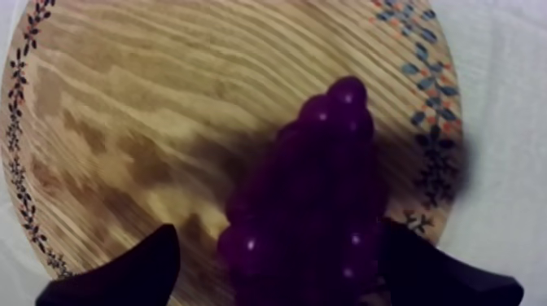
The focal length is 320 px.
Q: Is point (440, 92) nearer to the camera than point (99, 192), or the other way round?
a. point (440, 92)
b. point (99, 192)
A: a
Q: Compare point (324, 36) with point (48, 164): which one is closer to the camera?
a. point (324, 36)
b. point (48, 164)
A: a
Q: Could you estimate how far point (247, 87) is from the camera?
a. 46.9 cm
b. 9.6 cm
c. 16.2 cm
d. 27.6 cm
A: c
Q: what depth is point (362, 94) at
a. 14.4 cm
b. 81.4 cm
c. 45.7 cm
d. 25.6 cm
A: a
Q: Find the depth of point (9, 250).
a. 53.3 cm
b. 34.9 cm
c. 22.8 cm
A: c
